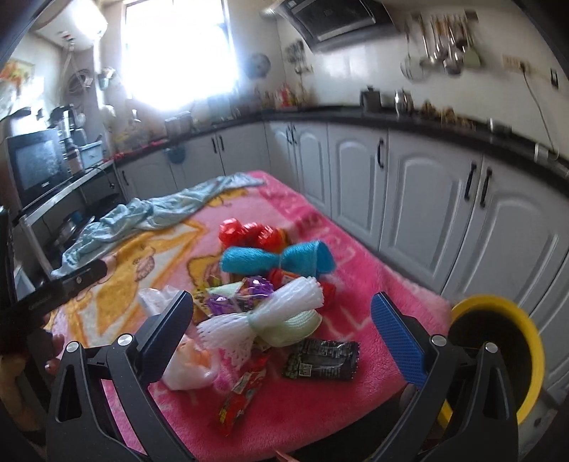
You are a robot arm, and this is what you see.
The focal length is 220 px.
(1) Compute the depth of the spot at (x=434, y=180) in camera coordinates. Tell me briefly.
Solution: About 23.9 in from the camera.
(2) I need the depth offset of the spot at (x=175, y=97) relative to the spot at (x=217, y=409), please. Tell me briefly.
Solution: Approximately 57.4 in.
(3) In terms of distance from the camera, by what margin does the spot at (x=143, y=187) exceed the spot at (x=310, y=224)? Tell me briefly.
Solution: That's about 38.9 in.
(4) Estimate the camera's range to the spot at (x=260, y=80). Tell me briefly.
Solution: I'd say 74.9 in.
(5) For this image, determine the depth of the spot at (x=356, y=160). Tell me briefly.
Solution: It's roughly 37.1 in from the lens.
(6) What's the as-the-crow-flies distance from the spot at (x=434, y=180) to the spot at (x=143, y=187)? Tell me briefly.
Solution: 71.7 in
